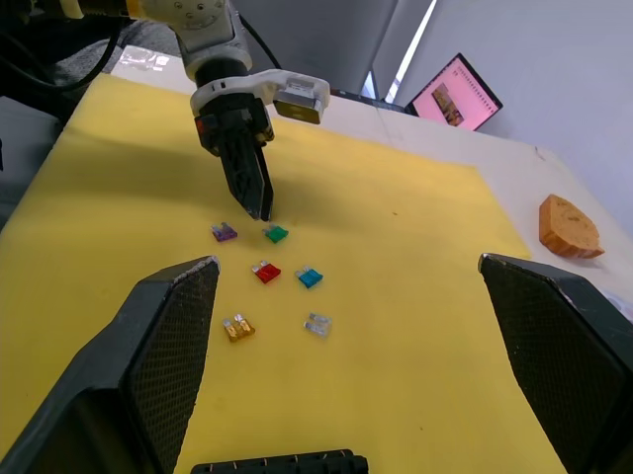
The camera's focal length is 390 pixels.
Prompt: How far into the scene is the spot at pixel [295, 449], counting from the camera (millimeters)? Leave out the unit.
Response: 227

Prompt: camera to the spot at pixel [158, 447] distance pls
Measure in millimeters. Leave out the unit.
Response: 65

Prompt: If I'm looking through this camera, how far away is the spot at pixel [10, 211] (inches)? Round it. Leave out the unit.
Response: 11

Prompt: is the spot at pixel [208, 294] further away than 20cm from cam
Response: nope

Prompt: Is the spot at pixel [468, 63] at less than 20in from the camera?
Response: nope

